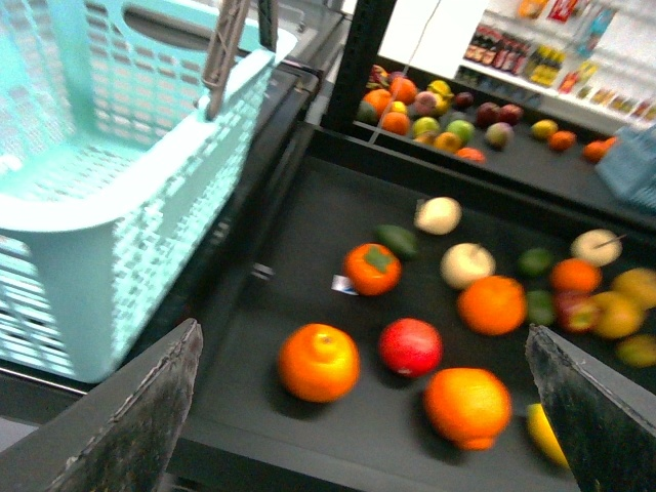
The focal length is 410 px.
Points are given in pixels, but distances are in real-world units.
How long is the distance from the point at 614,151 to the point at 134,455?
1749 millimetres

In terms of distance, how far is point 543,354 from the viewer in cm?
9.5

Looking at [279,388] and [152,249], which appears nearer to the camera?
[152,249]

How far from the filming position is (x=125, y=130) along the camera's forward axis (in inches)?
19.32

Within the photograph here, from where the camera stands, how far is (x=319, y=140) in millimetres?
941

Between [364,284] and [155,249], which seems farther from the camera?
[364,284]

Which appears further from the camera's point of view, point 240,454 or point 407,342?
point 407,342

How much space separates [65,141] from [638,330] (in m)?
1.005

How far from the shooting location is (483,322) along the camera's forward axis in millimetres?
648

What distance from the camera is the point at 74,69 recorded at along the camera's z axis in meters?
0.423

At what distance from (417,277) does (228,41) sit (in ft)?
1.893

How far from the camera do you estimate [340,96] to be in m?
0.922

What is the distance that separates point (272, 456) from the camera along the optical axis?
385 mm

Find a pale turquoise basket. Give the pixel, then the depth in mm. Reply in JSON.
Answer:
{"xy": [103, 174], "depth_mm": 461}

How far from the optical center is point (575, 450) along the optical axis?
84mm

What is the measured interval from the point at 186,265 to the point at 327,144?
1.978 ft

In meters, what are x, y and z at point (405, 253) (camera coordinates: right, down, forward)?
(0.141, 0.006, 0.737)

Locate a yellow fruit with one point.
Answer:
(549, 436)

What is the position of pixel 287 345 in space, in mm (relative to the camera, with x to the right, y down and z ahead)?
(-48, 117, 500)
